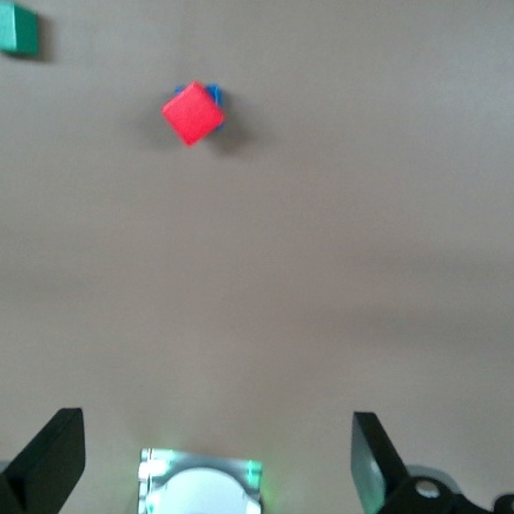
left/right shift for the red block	left: 5cm
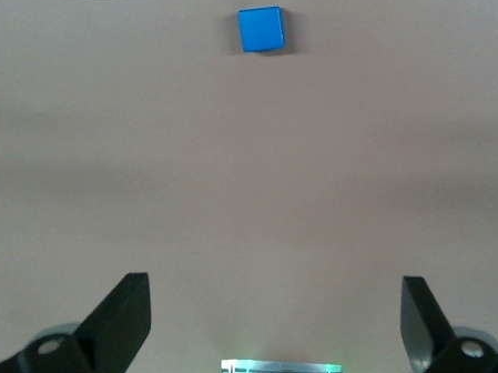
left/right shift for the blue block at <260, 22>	left: 4cm
